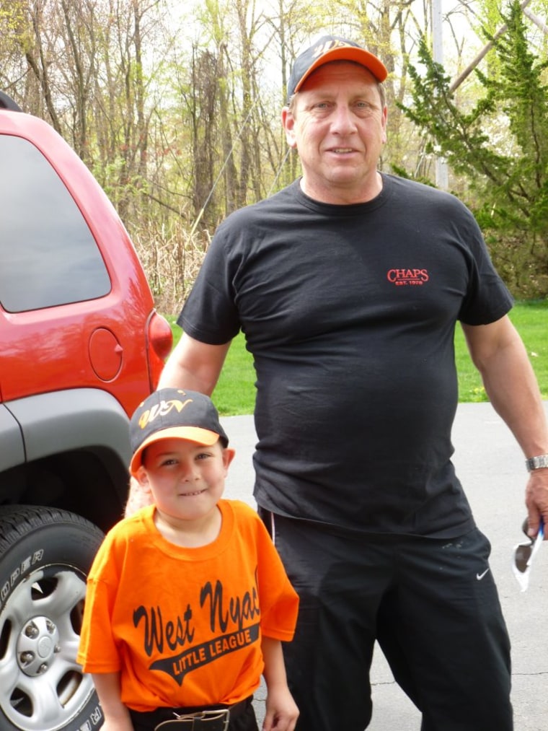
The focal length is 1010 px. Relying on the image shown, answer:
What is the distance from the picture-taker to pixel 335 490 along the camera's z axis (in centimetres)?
252

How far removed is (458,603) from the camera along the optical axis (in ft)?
8.41

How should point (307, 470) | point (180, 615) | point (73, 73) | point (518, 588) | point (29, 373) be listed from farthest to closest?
point (73, 73), point (518, 588), point (29, 373), point (307, 470), point (180, 615)

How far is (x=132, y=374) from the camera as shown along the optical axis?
11.3 ft

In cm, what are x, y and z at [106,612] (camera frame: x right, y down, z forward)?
(-35, 51, 208)

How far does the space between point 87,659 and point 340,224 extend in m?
1.22

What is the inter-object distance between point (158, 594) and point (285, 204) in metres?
1.08

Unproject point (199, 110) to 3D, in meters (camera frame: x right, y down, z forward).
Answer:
(-1.78, -6.10, 24.05)

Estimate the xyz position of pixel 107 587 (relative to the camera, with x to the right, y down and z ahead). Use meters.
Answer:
(-0.35, 0.46, 2.09)

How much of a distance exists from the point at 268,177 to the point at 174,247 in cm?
1169

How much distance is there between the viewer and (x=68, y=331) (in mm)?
3203

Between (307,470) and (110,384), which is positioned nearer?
(307,470)

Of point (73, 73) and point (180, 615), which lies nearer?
point (180, 615)

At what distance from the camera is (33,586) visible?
316 cm

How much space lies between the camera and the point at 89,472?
3480 mm

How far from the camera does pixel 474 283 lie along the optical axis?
105 inches

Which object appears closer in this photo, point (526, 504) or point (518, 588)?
point (526, 504)

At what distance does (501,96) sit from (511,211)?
207 cm

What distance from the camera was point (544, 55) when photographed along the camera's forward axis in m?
28.6

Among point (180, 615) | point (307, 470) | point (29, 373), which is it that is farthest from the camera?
point (29, 373)

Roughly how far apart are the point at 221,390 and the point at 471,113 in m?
10.7

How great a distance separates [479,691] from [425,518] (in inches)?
18.3

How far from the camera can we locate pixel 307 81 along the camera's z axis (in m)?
2.63
